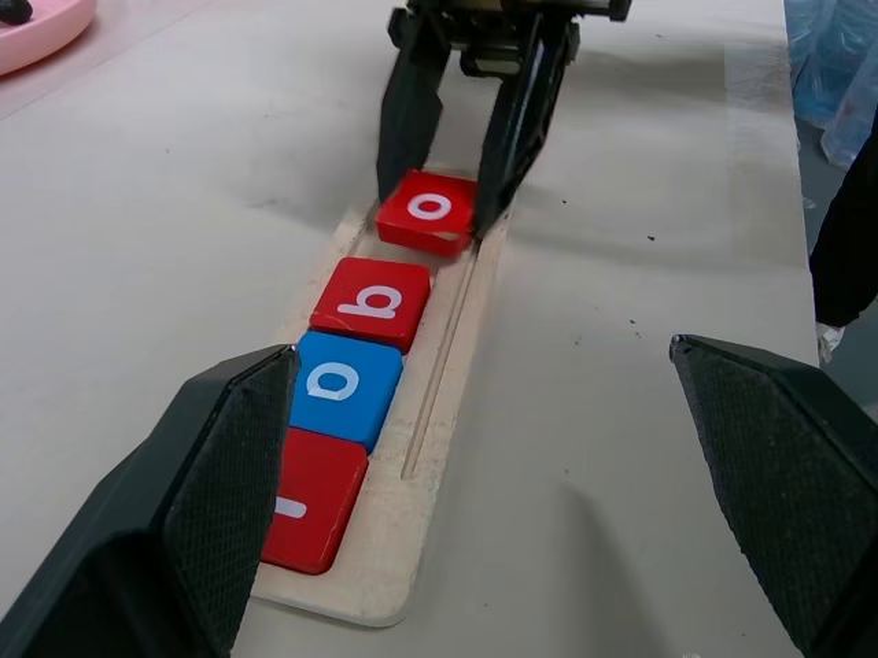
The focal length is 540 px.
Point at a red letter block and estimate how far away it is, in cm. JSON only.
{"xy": [373, 300], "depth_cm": 16.6}
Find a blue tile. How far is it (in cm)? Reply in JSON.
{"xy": [346, 383], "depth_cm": 14.7}
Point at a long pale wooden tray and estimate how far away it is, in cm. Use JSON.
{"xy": [366, 586], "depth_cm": 11.7}
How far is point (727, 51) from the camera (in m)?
0.304
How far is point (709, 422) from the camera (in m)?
0.089
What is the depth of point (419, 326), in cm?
16.5
